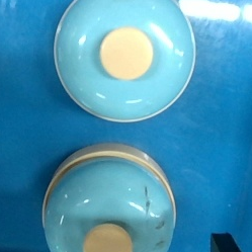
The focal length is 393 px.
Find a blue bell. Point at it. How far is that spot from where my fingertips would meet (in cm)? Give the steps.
Where the fingertips would meet: at (94, 241), depth ~ 16.4 cm
Blue bell: at (109, 230), depth ~ 15.7 cm
Forward = object depth - fingertip depth = 15.7 - 16.4 = -0.7 cm
Right of the fingertips ~ 0.6 cm
Down from the fingertips ~ -0.7 cm
Total distance = sqrt(forward**2 + right**2 + down**2) = sqrt((-0.7)**2 + 0.6**2 + (-0.7)**2) = 1.2 cm
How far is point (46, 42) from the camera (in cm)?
18.7
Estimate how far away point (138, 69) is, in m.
0.146
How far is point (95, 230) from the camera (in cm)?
15.6
